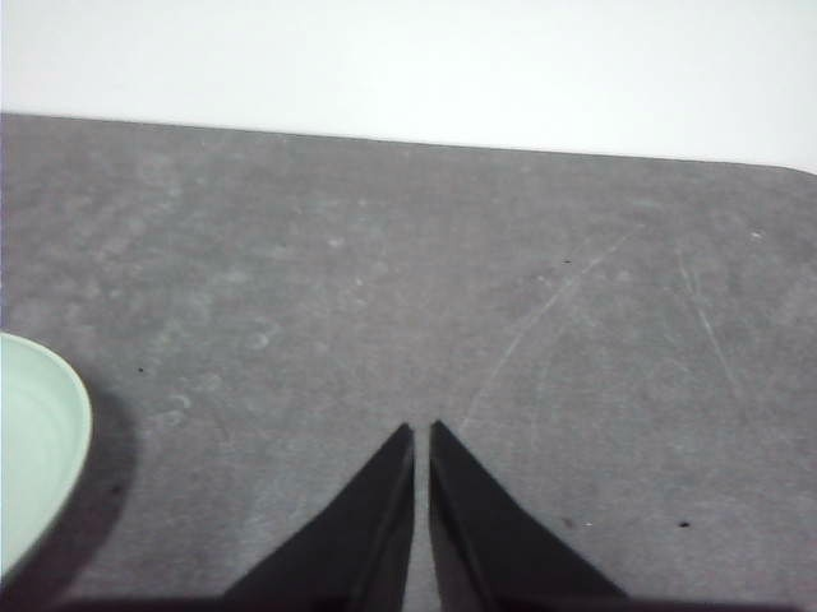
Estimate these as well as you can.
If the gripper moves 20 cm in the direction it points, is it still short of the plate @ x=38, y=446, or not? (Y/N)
N
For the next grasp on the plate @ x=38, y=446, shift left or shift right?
Should be left.
